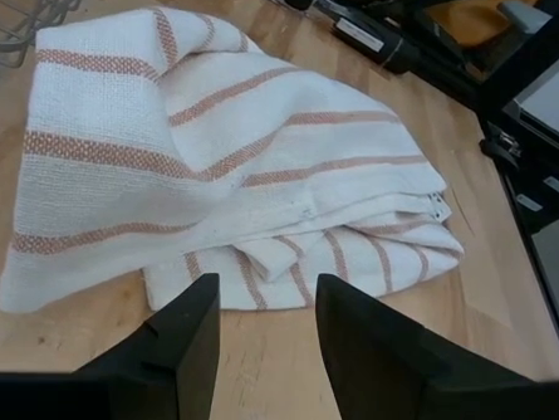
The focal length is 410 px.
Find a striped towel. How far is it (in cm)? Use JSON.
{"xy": [216, 164], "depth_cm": 17.1}
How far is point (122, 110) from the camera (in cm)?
12.9
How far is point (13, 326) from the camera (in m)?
0.16
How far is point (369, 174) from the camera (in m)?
0.28
